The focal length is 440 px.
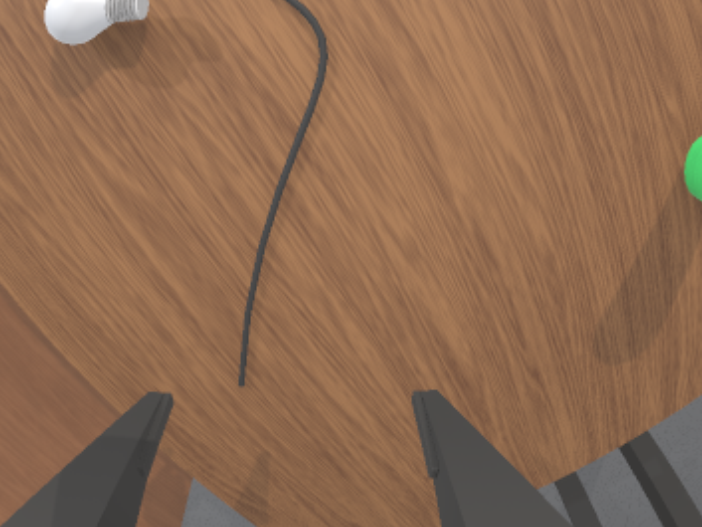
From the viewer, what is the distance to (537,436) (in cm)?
34.0

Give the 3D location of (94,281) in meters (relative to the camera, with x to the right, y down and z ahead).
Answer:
(-0.165, 0.009, 0.252)

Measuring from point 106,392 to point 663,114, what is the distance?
441 mm

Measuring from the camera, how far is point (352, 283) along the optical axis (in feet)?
0.87

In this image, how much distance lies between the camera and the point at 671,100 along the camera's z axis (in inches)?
8.80

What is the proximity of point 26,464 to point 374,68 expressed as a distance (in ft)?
1.89

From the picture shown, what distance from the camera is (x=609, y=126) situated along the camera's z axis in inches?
9.10

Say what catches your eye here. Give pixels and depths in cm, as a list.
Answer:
- bulb (90, 10): 16.1 cm

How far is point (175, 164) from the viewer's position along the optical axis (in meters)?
0.23

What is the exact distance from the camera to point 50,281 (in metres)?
0.25

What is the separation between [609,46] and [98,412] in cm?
73.8

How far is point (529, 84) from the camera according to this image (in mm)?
220

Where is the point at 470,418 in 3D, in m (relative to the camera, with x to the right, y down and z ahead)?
(0.094, 0.119, 0.322)

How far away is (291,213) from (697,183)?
0.27 m

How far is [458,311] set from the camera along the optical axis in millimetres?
279
